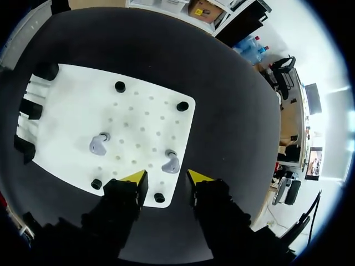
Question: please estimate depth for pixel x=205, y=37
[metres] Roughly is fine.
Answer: 0.18 metres

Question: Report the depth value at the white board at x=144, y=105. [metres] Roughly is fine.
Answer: 0.14 metres

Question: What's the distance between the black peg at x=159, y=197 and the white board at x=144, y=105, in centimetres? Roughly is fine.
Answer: 11 centimetres

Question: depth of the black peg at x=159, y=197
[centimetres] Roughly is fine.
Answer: 13 centimetres

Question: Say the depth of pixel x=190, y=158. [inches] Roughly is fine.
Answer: 6 inches

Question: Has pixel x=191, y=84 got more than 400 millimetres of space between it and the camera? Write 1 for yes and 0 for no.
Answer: 0

